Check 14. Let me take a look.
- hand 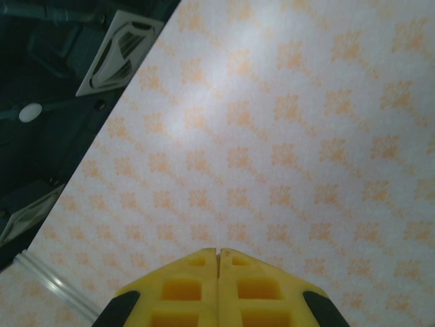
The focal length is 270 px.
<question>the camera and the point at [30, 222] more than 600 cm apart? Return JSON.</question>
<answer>{"result": false}</answer>
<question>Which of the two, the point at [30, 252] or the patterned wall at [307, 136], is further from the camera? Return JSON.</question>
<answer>{"result": "point at [30, 252]"}</answer>
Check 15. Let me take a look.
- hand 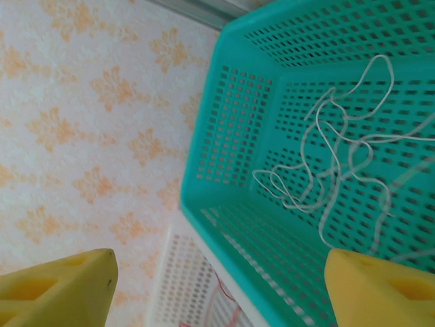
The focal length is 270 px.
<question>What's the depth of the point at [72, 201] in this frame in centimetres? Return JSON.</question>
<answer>{"result_cm": 38.6}</answer>
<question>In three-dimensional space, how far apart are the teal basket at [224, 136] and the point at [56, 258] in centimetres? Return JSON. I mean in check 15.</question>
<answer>{"result_cm": 31.8}</answer>
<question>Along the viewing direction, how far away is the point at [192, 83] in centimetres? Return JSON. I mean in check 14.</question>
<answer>{"result_cm": 53.8}</answer>
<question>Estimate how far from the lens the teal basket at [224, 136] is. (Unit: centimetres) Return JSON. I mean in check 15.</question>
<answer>{"result_cm": 39.2}</answer>
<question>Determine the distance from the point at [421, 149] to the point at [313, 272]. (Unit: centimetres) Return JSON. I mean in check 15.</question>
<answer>{"result_cm": 14.2}</answer>
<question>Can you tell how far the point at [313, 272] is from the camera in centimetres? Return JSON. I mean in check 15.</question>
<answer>{"result_cm": 24.6}</answer>
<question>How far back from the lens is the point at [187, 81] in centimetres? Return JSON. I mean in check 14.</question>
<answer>{"result_cm": 53.8}</answer>
